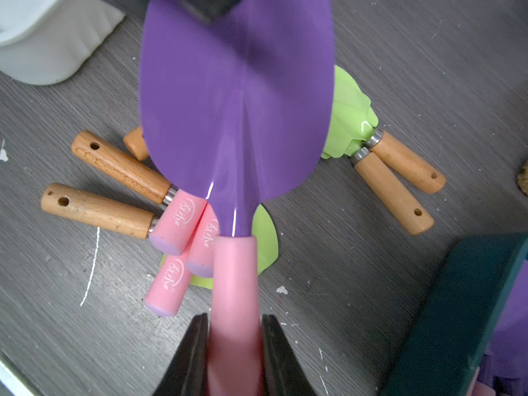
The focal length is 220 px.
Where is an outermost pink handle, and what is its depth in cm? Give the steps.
Position in the image: (234, 360)
Edges: (211, 316), (259, 315)
Apparent size = √((259 - 211)² + (316 - 315)²) = 48 px
Actual size ≈ 1.7 cm
Distance from the camera = focal length × actual size / apparent size = 220 × 1.7 / 48 = 7.8 cm
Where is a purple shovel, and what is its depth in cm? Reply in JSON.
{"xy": [238, 77], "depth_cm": 7.7}
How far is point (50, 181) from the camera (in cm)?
20.0
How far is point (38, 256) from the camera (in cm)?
19.2
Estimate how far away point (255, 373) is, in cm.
7.3
